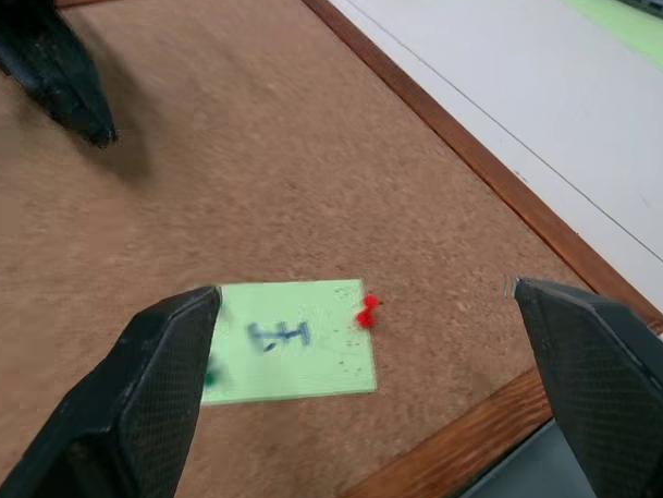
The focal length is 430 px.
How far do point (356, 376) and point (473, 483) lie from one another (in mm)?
56

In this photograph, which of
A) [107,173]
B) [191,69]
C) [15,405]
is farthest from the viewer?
[191,69]

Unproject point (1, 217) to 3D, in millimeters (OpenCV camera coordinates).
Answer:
(-156, -15, 200)

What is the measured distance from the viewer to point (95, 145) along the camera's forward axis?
0.230 metres

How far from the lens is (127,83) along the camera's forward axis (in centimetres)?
26.2

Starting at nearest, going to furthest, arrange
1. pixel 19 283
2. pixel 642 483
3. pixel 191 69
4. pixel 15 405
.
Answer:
pixel 642 483 < pixel 15 405 < pixel 19 283 < pixel 191 69

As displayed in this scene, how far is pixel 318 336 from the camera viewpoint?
0.181 meters

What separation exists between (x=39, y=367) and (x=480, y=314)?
0.183 meters

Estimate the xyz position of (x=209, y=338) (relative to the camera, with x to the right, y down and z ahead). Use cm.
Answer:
(-2.8, 2.1, 9.8)

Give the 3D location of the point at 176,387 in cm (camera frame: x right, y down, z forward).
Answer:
(-2.8, 2.5, 7.8)

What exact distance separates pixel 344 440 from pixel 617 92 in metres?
0.327

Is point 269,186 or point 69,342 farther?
point 269,186

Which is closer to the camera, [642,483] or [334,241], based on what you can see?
[642,483]

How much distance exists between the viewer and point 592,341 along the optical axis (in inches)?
2.89

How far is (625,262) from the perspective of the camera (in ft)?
0.767

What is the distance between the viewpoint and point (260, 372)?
0.558 ft

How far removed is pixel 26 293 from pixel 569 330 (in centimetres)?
20.0

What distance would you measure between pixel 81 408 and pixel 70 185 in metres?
0.189

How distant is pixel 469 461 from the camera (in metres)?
0.156

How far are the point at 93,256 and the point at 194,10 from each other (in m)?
0.218

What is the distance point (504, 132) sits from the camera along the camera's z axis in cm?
28.5

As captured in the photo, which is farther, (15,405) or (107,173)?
(107,173)

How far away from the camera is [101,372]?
2.59 inches
